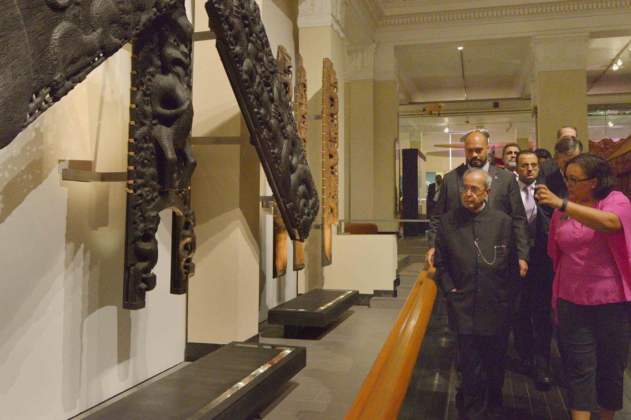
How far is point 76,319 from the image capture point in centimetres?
262

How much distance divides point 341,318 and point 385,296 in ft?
3.06

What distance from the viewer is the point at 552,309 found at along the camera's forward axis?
257 centimetres

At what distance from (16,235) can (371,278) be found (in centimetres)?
459

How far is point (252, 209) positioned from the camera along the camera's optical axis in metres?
3.93

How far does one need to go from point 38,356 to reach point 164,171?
106 centimetres

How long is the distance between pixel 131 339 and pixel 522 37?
9.16m

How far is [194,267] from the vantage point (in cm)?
272

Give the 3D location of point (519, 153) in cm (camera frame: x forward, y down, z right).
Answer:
(333, -39, 140)

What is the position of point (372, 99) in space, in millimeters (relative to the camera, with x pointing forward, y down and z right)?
(9955, -2244, 1172)

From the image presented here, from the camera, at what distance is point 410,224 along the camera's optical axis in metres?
12.2

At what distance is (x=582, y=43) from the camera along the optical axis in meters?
8.98

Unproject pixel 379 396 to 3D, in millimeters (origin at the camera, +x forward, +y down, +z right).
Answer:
(1043, 392, 136)

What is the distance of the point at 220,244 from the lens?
3.78 meters

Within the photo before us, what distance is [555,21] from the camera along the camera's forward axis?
9.10 metres

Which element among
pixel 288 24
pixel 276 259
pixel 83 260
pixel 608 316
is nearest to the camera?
pixel 608 316

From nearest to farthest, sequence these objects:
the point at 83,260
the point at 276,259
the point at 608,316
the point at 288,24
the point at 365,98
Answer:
1. the point at 608,316
2. the point at 83,260
3. the point at 276,259
4. the point at 288,24
5. the point at 365,98

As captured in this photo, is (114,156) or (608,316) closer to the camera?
(608,316)

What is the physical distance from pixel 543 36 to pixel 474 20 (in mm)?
1323

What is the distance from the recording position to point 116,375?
2916 millimetres

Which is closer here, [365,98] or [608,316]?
[608,316]

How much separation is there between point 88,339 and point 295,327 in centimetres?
234

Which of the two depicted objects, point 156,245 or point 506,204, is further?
point 506,204
